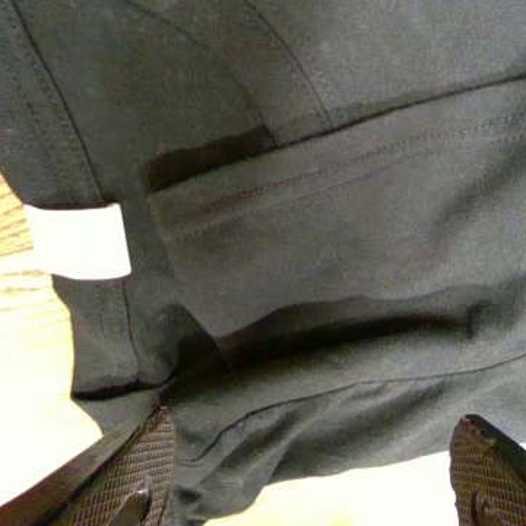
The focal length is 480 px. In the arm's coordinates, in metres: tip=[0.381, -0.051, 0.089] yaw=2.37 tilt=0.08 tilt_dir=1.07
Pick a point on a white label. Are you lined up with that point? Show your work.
White label: pixel (82, 250)
Where the gripper would land: (309, 225)
Offset right in the picture ≈ -0.086 m
Offset up in the picture ≈ -0.010 m
Picture right, in the arm's axes = (cos(yaw), sin(yaw)) = (cos(2.37), sin(2.37)) = (-0.717, 0.697)
Picture up, in the arm's axes = (-sin(yaw), cos(yaw)) = (-0.697, -0.717)
Move = offset right · picture right + offset up · picture up = -0.086 · (-0.717, 0.697) + (-0.010) · (-0.697, -0.717) = (0.069, -0.053) m
New position = tip + move = (0.381, -0.051) + (0.069, -0.053) = (0.450, -0.104) m
Length of the move = √(0.069² + (-0.053)²) = 0.087 m
Lined up (within 0.02 m)? 0.087 ≥ 0.02, so no
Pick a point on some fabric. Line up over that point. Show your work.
Fabric: pixel (399, 173)
Where the gripper would land: (309, 225)
Offset right in the picture ≈ 0.032 m
Offset up in the picture ≈ 0.020 m
Picture right, in the arm's axes = (cos(yaw), sin(yaw)) = (cos(2.37), sin(2.37)) = (-0.717, 0.697)
Picture up, in the arm's axes = (-sin(yaw), cos(yaw)) = (-0.697, -0.717)
Move = offset right · picture right + offset up · picture up = 0.032 · (-0.717, 0.697) + 0.020 · (-0.697, -0.717) = (-0.037, 0.008) m
New position = tip + move = (0.381, -0.051) + (-0.037, 0.008) = (0.344, -0.043) m
Length of the move = √((-0.037)² + 0.008²) = 0.038 m
Lined up already (within 0.02 m)? 0.038 ≥ 0.02, so no
